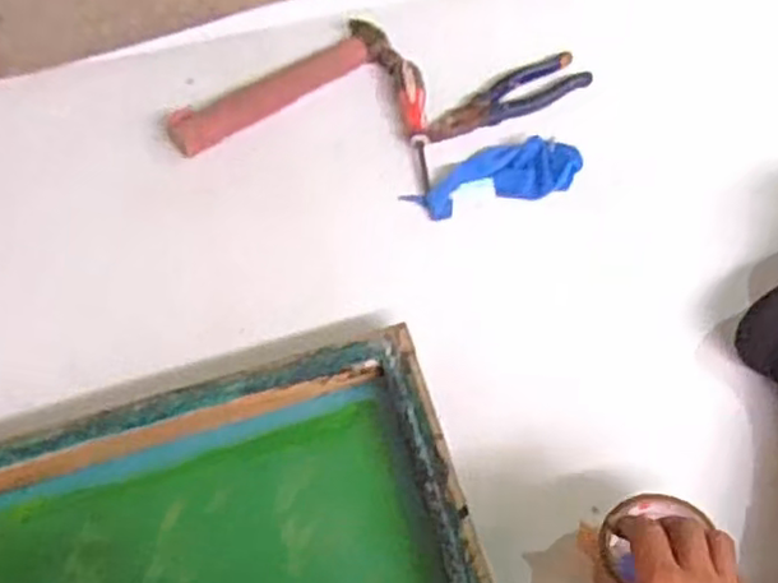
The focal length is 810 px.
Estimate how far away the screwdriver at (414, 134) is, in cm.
85.0
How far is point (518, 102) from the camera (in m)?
0.87
